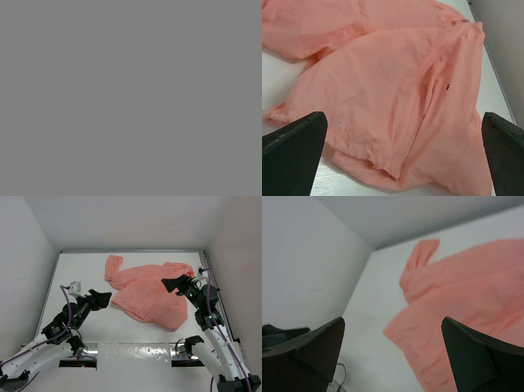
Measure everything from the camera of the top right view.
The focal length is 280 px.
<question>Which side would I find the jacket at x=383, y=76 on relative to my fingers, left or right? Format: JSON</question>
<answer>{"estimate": "left"}</answer>
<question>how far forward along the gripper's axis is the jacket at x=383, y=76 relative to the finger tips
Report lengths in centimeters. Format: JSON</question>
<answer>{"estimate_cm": 24.1}</answer>
